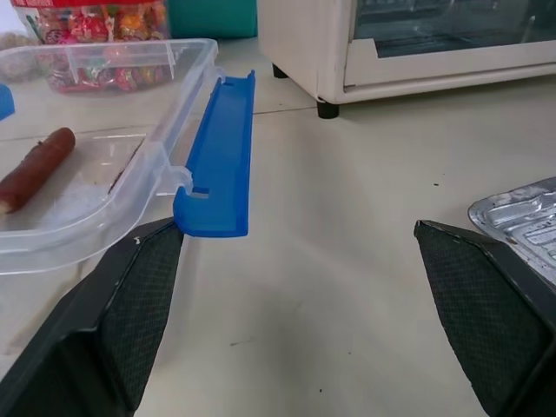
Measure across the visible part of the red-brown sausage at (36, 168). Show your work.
Physical size ≈ 1.8 cm
Edges: (25, 157), (47, 178)
Size in pixels = √((47 − 25)² + (178 − 157)²) = 30 px
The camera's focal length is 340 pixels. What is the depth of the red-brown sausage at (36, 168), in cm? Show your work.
Distance from the camera = focal length × physical size ÷ size in pixels = 340 × 1.8 ÷ 30 = 20.4 cm
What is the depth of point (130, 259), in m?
0.069
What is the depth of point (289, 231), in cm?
17.7
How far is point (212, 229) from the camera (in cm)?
10.0
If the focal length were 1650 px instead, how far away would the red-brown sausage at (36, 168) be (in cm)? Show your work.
Distance from the camera = focal length × physical size ÷ size in pixels = 1650 × 1.8 ÷ 30 = 99.0 cm
